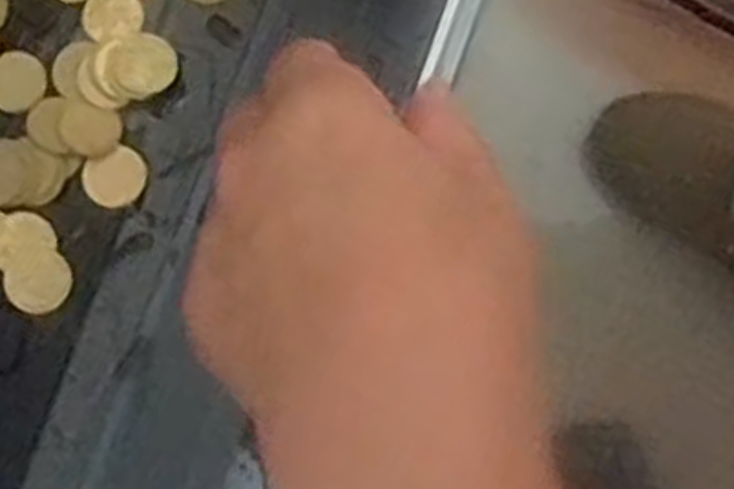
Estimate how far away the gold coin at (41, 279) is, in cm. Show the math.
Endpoints: (0, 282), (73, 282)
True size ≈ 2.3 cm
Size in the image = 73 - 0 = 73 px
Focal length ≈ 1130 px
Distance = focal length · true size / size in the image = 1130 · 2.3 / 73 = 35.6 cm
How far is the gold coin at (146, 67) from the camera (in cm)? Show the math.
Endpoints: (104, 67), (178, 67)
True size ≈ 2.3 cm
Size in the image = 178 - 104 = 74 px
Distance = focal length · true size / size in the image = 1130 · 2.3 / 74 = 35.1 cm
